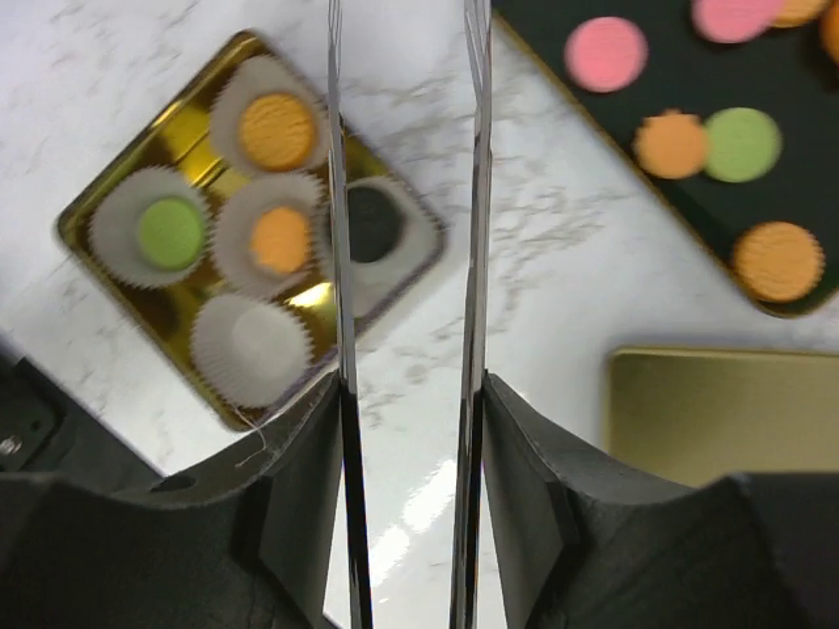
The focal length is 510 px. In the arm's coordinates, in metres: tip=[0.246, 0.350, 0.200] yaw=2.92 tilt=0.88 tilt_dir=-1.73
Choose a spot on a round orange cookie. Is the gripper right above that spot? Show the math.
Round orange cookie: at (278, 130)
Going straight down, the gripper lands at: (434, 350)
Error right in the image ≈ -0.095 m
Error up in the image ≈ 0.141 m
Image right, in the arm's axes = (cos(yaw), sin(yaw)) = (cos(2.92), sin(2.92)) = (-0.976, 0.220)
Image up, in the arm's axes = (-sin(yaw), cos(yaw)) = (-0.220, -0.976)
Move = error right · image right + error up · image up = -0.095 · (-0.976, 0.220) + 0.141 · (-0.220, -0.976) = (0.062, -0.159) m
Goal = tip + move = (0.246, 0.350) + (0.062, -0.159) = (0.308, 0.191) m
Distance to move = √(0.062² + (-0.159)²) = 0.171 m
Lined up (within 0.02 m)? 0.171 ≥ 0.02, so no
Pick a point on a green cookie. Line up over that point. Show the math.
Green cookie: at (743, 138)
Going straight down, the gripper lands at: (434, 350)
Error right in the image ≈ 0.190 m
Error up in the image ≈ 0.129 m
Image right, in the arm's axes = (cos(yaw), sin(yaw)) = (cos(2.92), sin(2.92)) = (-0.976, 0.220)
Image up, in the arm's axes = (-sin(yaw), cos(yaw)) = (-0.220, -0.976)
Move = error right · image right + error up · image up = 0.190 · (-0.976, 0.220) + 0.129 · (-0.220, -0.976) = (-0.214, -0.084) m
Goal = tip + move = (0.246, 0.350) + (-0.214, -0.084) = (0.032, 0.266) m
Distance to move = √((-0.214)² + (-0.084)²) = 0.230 m
Lined up already (within 0.02 m)? 0.230 ≥ 0.02, so no
